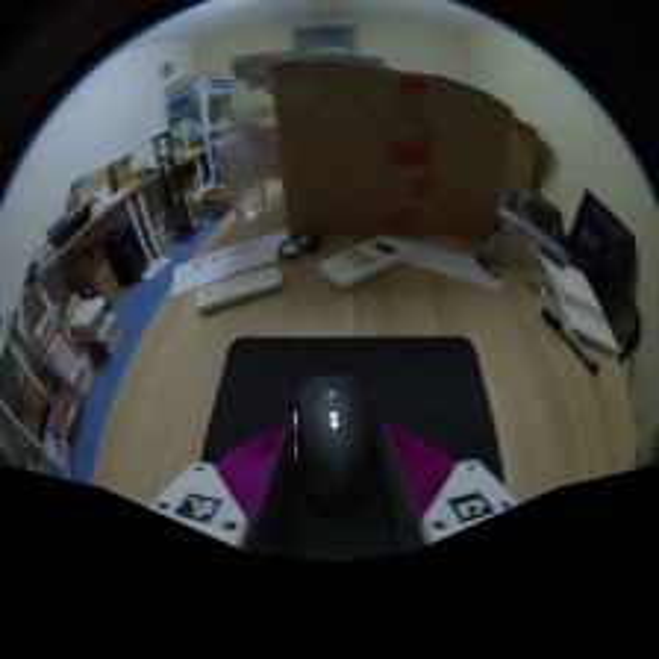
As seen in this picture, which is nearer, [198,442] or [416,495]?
[416,495]

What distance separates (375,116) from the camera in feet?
0.86

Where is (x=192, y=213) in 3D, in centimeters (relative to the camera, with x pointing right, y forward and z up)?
(-144.1, 222.1, 121.4)

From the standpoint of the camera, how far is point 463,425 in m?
0.19

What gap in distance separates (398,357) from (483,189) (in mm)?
361

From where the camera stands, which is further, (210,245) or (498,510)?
(210,245)

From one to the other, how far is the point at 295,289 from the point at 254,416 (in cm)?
17.6

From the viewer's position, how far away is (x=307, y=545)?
5.19 inches

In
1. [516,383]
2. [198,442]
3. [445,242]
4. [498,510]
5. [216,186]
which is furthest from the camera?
[216,186]

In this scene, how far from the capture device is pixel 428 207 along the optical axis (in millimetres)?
377

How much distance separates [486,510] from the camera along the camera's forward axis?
64mm

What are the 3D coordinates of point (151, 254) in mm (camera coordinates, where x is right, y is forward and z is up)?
(-1596, 1818, 666)

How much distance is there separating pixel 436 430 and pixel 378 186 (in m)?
0.34

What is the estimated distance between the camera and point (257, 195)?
444mm

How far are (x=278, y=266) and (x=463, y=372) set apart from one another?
28.5 cm

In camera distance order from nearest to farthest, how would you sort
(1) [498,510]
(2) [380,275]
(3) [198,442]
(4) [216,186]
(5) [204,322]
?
(1) [498,510] < (3) [198,442] < (5) [204,322] < (2) [380,275] < (4) [216,186]

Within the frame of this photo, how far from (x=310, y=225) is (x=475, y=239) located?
1.042 ft

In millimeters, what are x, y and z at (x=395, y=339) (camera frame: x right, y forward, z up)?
(66, 253, -11)

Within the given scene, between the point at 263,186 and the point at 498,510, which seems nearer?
the point at 498,510

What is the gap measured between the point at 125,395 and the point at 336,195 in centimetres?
40.3

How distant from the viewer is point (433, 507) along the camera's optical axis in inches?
2.98

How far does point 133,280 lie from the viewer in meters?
1.60

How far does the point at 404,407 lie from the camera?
8.15 inches
